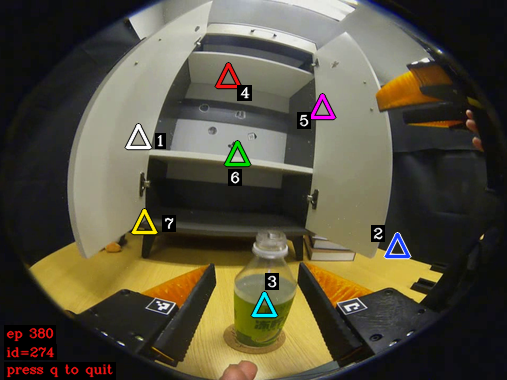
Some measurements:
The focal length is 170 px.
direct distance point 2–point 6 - 1.009 metres.
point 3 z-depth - 0.107 metres.
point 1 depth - 0.262 metres.
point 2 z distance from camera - 0.630 metres.
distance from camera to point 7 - 0.346 metres.
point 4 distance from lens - 0.537 metres.
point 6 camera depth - 0.667 metres.
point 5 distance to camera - 0.422 metres.
